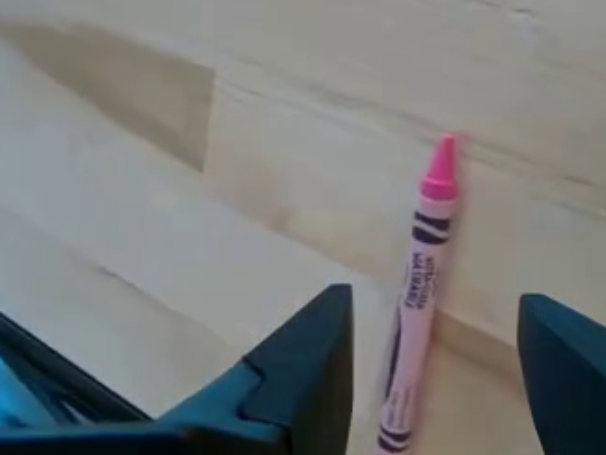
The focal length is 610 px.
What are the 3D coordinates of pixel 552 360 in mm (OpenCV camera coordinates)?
(37, 20, 85)

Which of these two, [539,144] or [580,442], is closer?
[580,442]

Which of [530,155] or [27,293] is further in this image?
[27,293]

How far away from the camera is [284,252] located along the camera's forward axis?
0.175 m

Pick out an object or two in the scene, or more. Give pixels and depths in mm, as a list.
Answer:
- table (569,27): 114 mm
- pink crayon (420,303): 151 mm

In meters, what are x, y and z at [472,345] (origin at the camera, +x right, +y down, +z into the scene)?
(0.042, 0.029, 0.147)

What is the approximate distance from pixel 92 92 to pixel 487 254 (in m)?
0.139

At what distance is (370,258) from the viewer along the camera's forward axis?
6.22 inches

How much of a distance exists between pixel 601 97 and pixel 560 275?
0.040 m

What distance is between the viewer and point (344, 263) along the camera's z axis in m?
0.164

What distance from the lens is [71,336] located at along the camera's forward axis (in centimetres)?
25.3

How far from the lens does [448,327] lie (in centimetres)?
15.0

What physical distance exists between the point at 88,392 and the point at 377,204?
0.162m

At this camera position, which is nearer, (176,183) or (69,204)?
(176,183)

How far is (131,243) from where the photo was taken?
0.215m

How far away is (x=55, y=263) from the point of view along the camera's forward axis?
24.5 centimetres

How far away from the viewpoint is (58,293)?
250 millimetres
